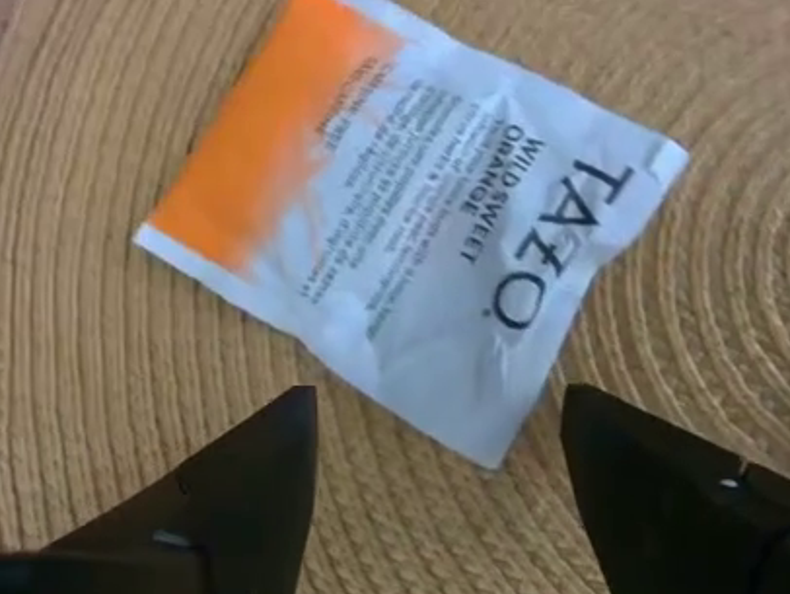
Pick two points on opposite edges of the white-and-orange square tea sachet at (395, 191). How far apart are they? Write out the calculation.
Real span ≈ 7.7 cm
Opposite edges: (232, 90), (579, 306)
Span in the image = √((579 - 232)² + (306 - 90)²) = 409 px
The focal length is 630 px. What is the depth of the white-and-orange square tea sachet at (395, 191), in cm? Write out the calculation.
Distance = focal length · real span / span in the image = 630 · 7.7 / 409 = 11.9 cm
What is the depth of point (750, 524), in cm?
6.1
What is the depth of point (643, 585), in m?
0.081
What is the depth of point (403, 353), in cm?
11.4
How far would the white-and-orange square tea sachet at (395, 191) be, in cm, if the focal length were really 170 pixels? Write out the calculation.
Distance = focal length · real span / span in the image = 170 · 7.7 / 409 = 3.2 cm
